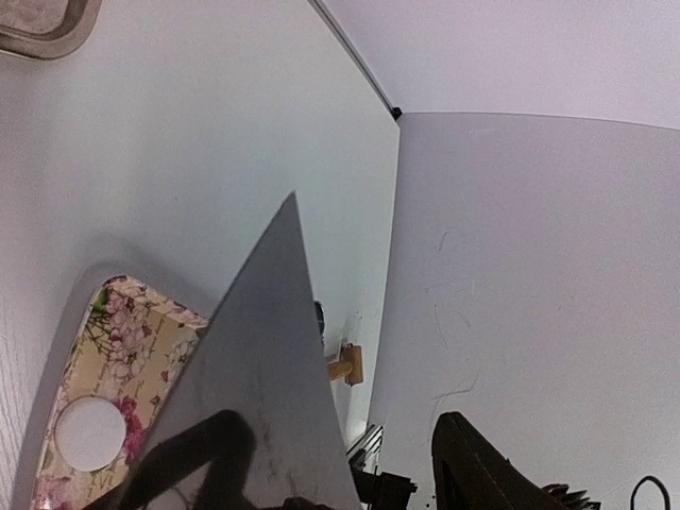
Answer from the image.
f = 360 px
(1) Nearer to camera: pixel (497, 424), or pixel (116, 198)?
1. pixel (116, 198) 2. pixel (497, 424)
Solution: 1
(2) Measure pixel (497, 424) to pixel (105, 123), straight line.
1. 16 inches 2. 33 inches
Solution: 2
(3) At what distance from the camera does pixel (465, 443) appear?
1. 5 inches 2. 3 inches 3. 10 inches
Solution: 2
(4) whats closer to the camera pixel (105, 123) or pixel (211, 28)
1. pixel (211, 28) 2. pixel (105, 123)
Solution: 2
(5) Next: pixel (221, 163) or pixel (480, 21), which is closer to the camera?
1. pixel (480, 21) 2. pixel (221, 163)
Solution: 2
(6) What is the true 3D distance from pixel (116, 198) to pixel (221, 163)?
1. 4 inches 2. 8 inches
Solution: 1
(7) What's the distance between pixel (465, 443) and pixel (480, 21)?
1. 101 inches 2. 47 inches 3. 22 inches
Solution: 3
